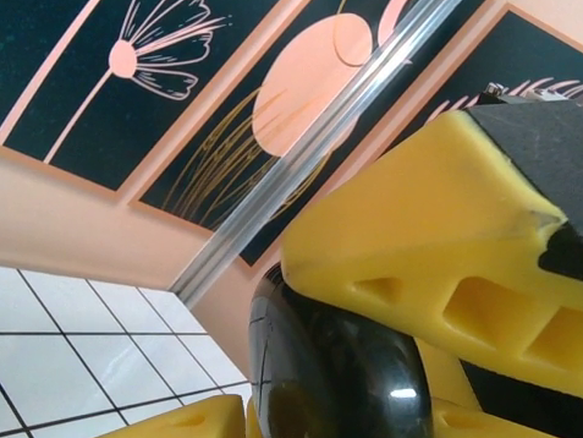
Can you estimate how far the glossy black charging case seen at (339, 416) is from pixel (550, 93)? About 80.5 cm.
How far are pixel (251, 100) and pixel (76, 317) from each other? About 35.6 cm.
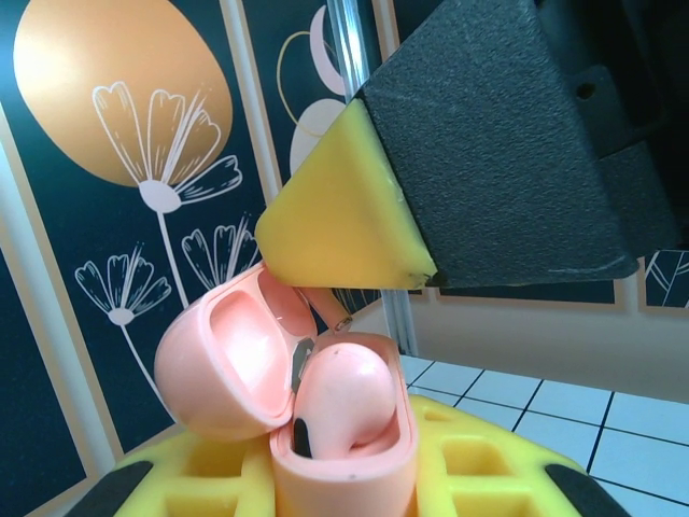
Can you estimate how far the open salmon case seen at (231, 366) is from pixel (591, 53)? About 8.4 cm.
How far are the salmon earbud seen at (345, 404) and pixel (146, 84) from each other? About 59.8 cm.
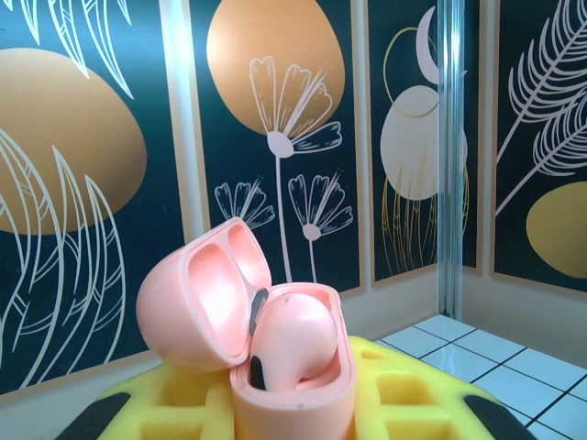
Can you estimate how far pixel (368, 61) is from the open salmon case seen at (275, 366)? About 74.3 cm.
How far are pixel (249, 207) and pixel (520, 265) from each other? About 58.5 cm.
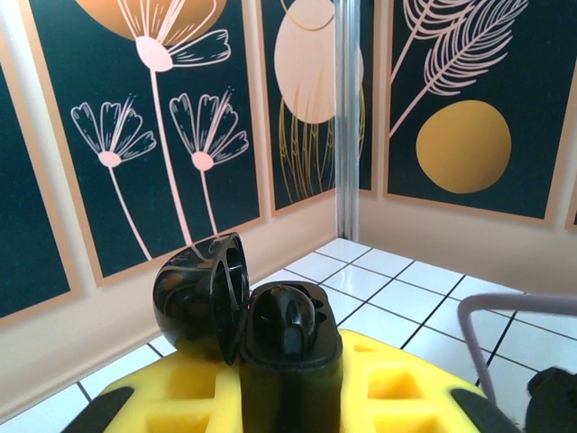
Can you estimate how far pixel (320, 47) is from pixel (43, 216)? About 59.8 cm.
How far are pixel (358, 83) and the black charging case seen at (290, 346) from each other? About 81.4 cm.
